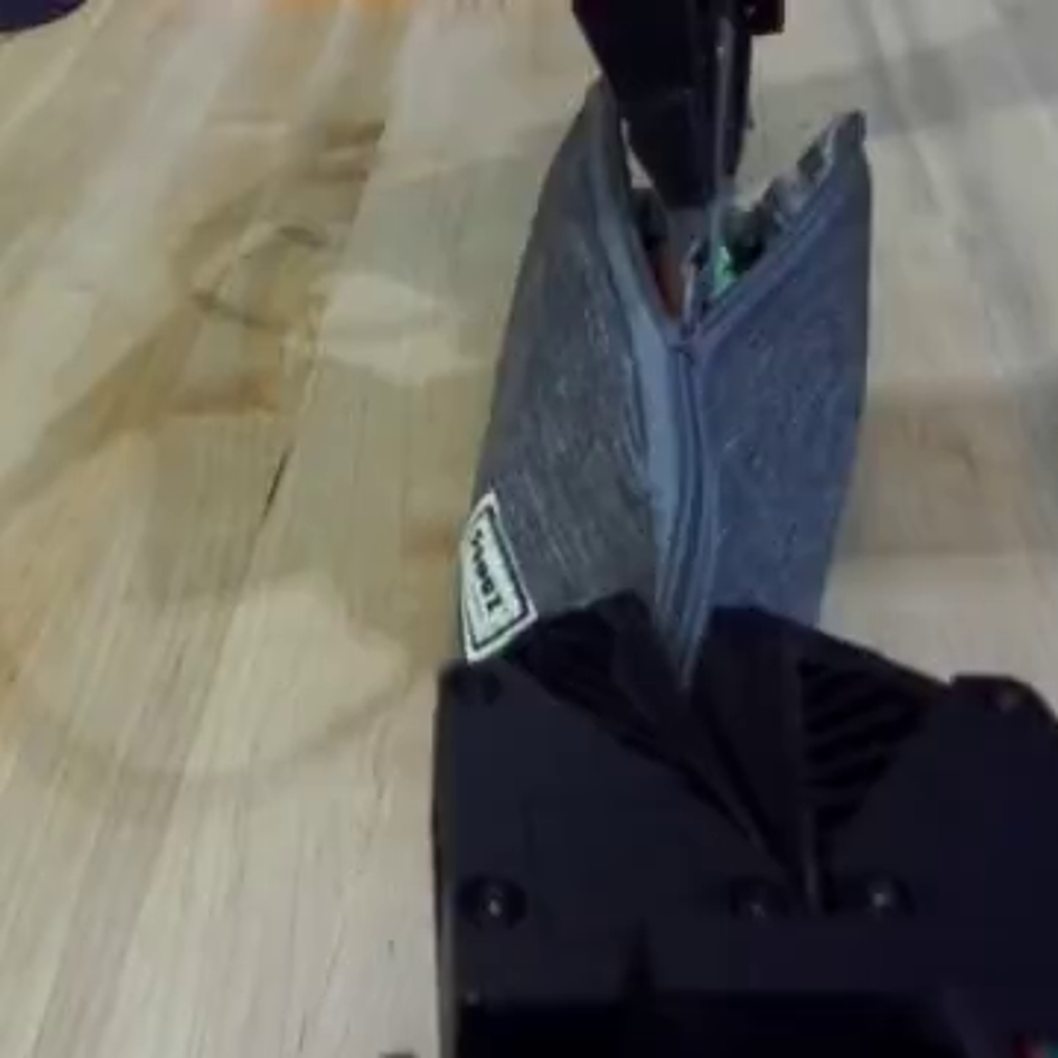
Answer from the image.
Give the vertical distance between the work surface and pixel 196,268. 0.0 centimetres
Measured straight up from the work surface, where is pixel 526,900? 15.3 centimetres
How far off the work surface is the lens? 23.5 centimetres
